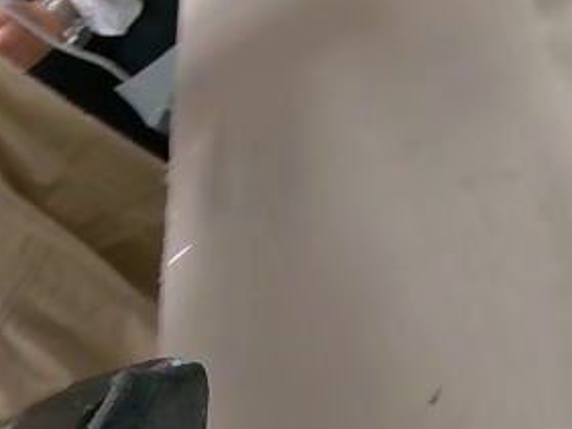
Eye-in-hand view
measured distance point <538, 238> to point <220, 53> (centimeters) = 19.0
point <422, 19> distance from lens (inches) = 9.2
